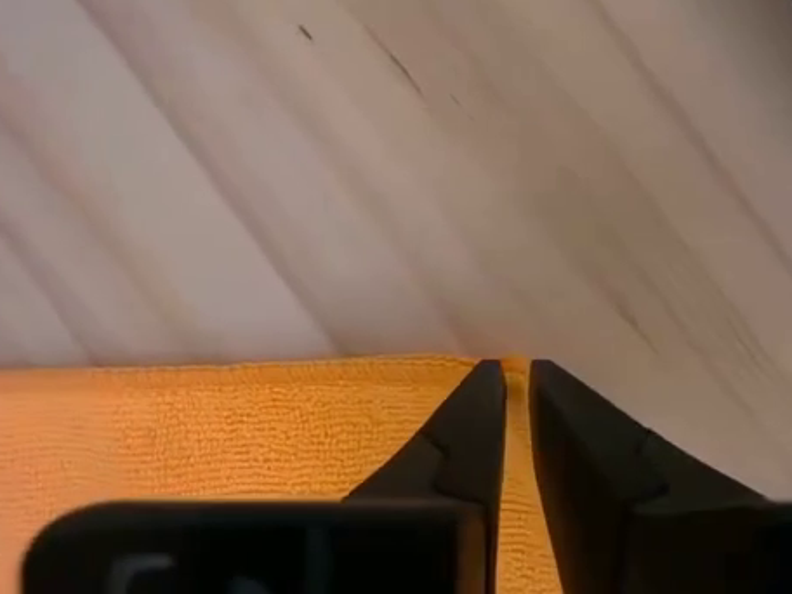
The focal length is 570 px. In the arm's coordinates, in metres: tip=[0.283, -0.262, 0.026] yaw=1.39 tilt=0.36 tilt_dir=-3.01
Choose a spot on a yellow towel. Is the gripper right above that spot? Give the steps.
Yellow towel: at (44, 440)
Going straight down, the gripper lands at: (529, 356)
Offset right in the picture ≈ -0.131 m
Offset up in the picture ≈ -0.024 m
Picture right, in the arm's axes = (cos(yaw), sin(yaw)) = (cos(1.39), sin(1.39)) = (0.180, 0.984)
Picture up, in the arm's axes = (-sin(yaw), cos(yaw)) = (-0.984, 0.180)
Move = offset right × picture right + offset up × picture up = -0.131 × (0.180, 0.984) + (-0.024) × (-0.984, 0.180) = (0.000, -0.133) m
Goal = tip + move = (0.283, -0.262) + (0.000, -0.133) = (0.283, -0.395) m
Length of the move = √(0.000² + (-0.133)²) = 0.133 m
Lined up (within 0.02 m)? 0.133 ≥ 0.02, so no
